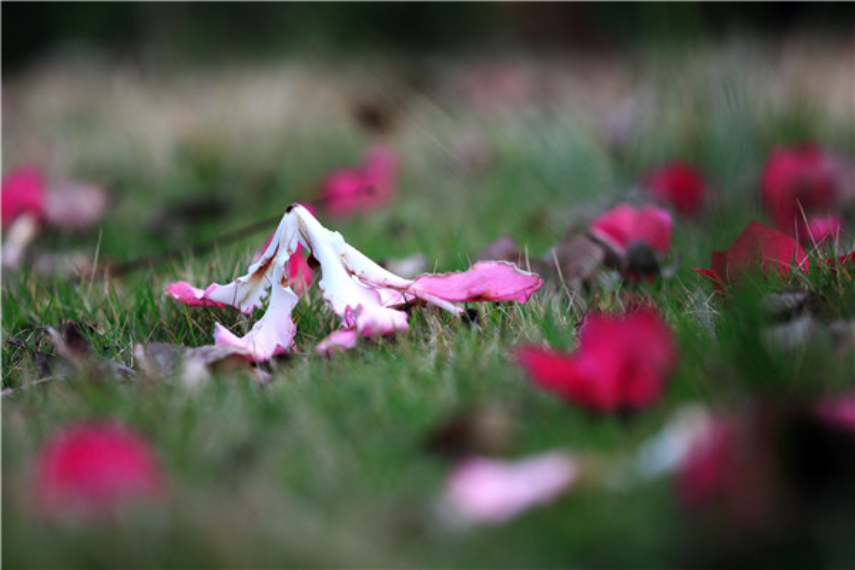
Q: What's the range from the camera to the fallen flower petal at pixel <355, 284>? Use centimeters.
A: 48.1 centimeters
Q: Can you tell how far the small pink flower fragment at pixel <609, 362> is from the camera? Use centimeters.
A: 37.7 centimeters
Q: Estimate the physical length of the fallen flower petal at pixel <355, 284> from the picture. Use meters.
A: 0.118 meters
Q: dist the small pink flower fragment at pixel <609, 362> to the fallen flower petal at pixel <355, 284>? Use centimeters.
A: 12.6 centimeters
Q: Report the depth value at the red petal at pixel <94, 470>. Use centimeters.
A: 34.6 centimeters
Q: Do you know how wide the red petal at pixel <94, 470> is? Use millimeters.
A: 29 millimeters
